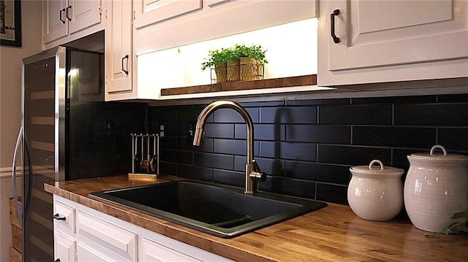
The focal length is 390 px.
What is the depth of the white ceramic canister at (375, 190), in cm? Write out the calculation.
Endpoints: (375, 159), (375, 221)
Real size ≈ 19.9 cm
Size in pixels = 221 - 159 = 62 px
Depth = focal length * real size / size in pixels = 390 * 19.9 / 62 = 125.2 cm
